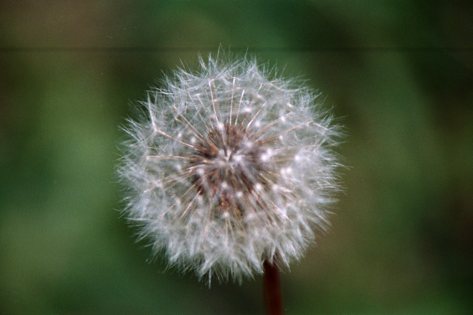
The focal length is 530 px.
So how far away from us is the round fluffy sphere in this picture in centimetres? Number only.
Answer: 9.4
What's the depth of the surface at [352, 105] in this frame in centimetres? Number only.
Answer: 13.3
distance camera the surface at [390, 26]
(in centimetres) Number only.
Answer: 13.2
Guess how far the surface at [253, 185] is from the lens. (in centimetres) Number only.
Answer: 9.6
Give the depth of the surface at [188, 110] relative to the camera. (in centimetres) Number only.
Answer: 10.1
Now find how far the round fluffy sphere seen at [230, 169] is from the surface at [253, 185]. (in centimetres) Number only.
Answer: 0.5
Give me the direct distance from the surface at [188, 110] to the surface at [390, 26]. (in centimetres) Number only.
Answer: 6.1
